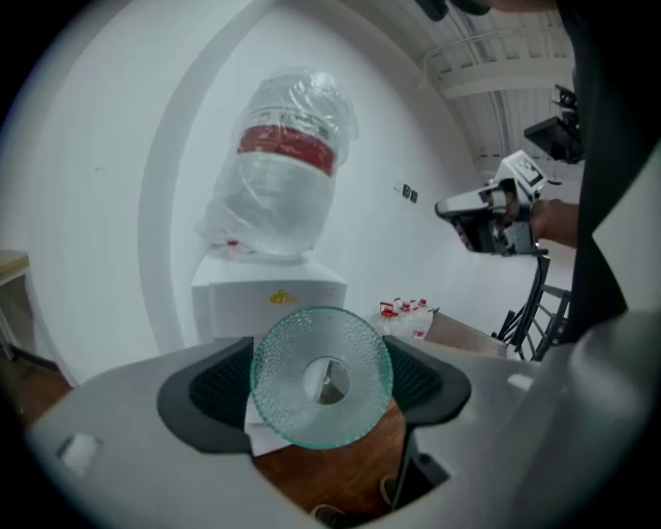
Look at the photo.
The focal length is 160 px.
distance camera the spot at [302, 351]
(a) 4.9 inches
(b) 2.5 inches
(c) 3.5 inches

(c)

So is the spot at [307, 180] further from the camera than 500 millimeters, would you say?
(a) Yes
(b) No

(b)

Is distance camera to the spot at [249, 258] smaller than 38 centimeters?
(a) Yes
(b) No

(a)

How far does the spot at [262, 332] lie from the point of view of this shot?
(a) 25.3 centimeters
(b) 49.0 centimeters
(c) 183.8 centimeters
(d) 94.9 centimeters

(a)

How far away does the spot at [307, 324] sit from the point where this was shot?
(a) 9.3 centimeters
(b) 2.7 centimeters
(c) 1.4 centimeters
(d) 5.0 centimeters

(a)

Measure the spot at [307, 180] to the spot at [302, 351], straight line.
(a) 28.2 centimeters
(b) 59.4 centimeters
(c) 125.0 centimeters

(a)

